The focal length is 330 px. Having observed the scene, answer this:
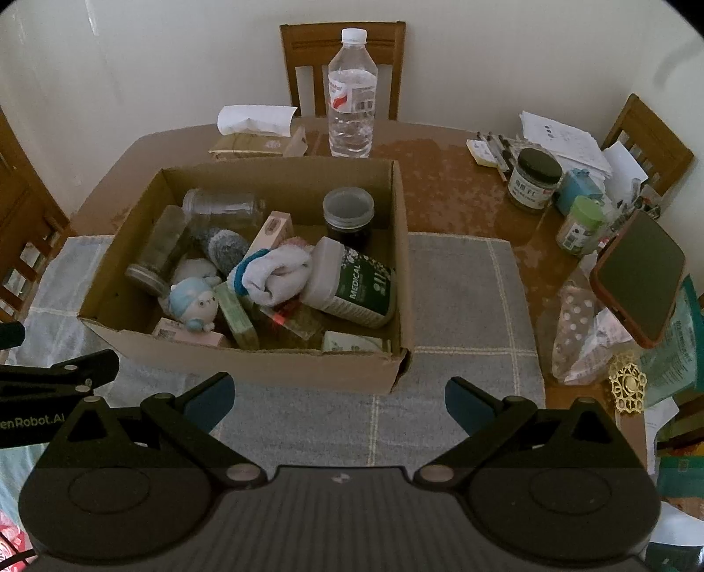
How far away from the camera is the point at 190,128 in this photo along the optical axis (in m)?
0.60

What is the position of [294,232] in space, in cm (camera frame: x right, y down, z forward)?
(-6.4, -8.7, 40.6)

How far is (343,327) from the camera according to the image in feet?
1.04

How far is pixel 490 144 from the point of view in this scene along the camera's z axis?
518 mm

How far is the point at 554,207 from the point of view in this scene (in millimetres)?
443

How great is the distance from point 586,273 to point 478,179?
29.0cm

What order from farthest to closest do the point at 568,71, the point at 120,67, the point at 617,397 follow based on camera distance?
the point at 120,67, the point at 568,71, the point at 617,397

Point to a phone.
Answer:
(638,277)

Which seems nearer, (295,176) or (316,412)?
(316,412)

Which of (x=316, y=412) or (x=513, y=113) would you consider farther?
(x=513, y=113)

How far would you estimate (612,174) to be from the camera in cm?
75.1

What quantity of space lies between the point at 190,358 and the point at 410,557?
0.26 m

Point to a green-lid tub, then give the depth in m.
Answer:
(579, 225), 0.348 m

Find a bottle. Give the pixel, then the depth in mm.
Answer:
[352, 93], 372 mm

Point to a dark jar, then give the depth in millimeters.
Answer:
(349, 211), 324 millimeters

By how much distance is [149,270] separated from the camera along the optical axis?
0.28m

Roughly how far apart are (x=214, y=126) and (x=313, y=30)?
507 millimetres

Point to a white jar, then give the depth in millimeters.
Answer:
[352, 282], 295 millimeters

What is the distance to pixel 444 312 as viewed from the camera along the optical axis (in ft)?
1.13

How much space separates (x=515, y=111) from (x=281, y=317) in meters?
1.17

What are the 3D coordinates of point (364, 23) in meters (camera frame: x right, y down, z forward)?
(0.057, -0.843, 0.727)

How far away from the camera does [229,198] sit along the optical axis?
34.2 centimetres
